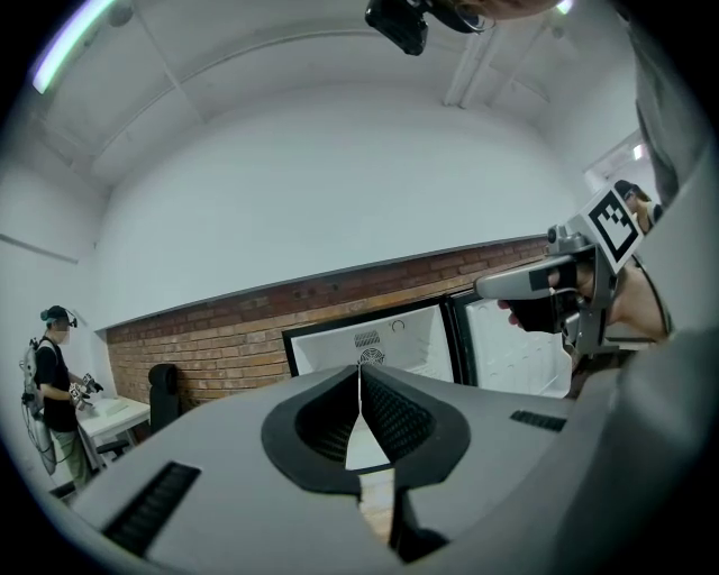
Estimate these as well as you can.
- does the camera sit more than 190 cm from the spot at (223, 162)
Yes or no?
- No
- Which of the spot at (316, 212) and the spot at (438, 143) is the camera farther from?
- The spot at (438, 143)
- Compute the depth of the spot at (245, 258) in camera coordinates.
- 68.4 cm
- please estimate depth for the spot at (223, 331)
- 75.1 cm
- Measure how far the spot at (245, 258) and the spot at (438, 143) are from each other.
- 133.7 cm
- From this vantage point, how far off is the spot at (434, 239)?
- 75.5 cm
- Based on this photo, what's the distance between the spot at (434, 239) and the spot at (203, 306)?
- 128.3 cm
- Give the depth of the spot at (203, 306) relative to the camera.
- 75.9 cm
